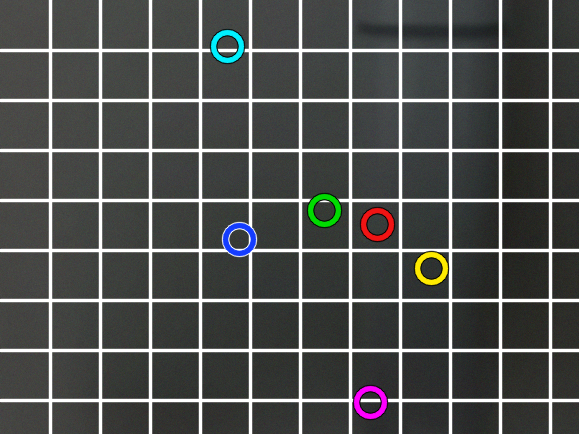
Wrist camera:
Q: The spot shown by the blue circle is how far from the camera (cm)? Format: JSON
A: {"value_cm": 12.7}
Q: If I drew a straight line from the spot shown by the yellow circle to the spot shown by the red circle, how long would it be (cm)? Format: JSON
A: {"value_cm": 0.8}
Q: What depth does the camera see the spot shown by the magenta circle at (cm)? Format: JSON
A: {"value_cm": 12.3}
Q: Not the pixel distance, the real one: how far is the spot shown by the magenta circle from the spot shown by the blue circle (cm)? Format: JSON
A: {"value_cm": 2.6}
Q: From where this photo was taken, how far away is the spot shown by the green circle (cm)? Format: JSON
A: {"value_cm": 12.4}
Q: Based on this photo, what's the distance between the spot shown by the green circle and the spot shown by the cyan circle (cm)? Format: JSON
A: {"value_cm": 2.3}
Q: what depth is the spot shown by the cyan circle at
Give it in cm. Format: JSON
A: {"value_cm": 12.0}
